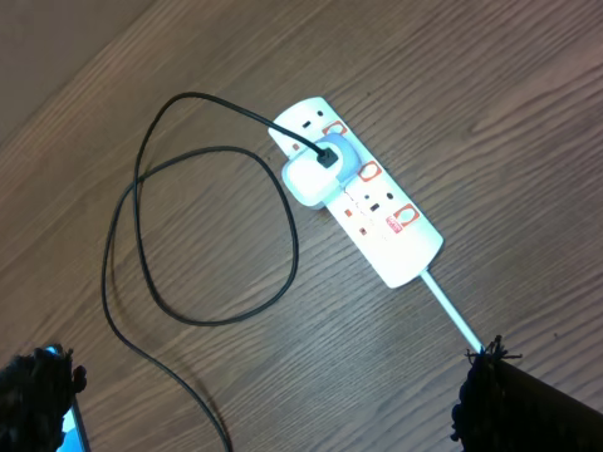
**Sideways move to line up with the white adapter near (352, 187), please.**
2.9 inches to the right to line up with the white adapter near (352, 187).

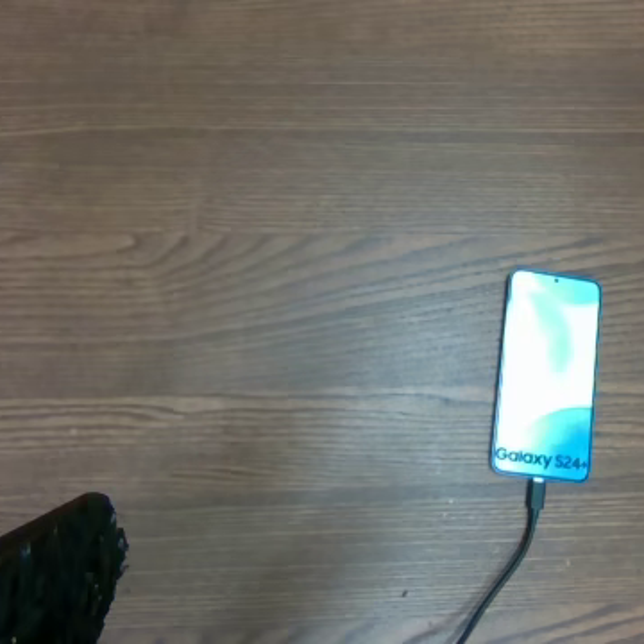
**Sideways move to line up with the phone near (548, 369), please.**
4.4 inches to the right to line up with the phone near (548, 369).

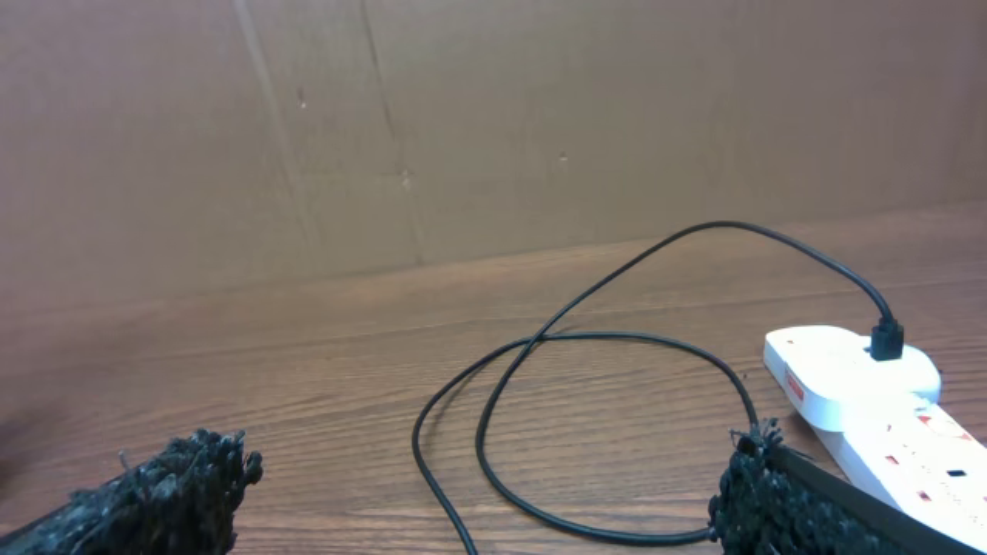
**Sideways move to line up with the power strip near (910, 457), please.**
8.5 inches to the right to line up with the power strip near (910, 457).

